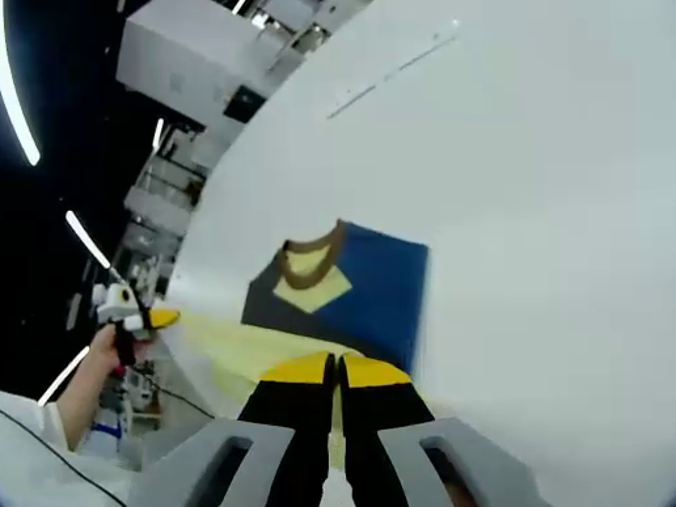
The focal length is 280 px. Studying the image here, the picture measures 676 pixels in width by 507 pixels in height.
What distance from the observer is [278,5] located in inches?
62.68

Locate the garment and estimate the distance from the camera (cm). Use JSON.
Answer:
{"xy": [347, 291], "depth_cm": 26.8}

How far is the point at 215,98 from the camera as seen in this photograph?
2559 mm

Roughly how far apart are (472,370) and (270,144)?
77.4 cm

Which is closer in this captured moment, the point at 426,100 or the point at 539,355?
the point at 539,355

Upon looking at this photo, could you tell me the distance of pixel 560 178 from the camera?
0.141 meters

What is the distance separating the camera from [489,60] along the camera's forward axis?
215 millimetres

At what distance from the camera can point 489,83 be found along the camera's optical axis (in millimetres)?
210

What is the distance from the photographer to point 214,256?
0.803m

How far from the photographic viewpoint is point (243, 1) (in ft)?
12.001

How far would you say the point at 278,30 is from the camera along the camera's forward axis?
1918mm

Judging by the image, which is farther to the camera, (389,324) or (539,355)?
(389,324)

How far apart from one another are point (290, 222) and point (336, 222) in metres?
0.130

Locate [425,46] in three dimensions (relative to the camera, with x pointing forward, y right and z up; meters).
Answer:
(0.317, 0.133, 0.308)

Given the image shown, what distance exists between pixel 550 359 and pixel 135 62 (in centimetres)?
383.8

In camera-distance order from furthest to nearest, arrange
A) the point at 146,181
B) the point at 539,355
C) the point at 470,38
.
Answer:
1. the point at 146,181
2. the point at 470,38
3. the point at 539,355

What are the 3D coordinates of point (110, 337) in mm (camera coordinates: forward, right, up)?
(341, -384, -153)

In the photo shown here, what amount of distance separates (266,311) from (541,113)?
1.309 feet
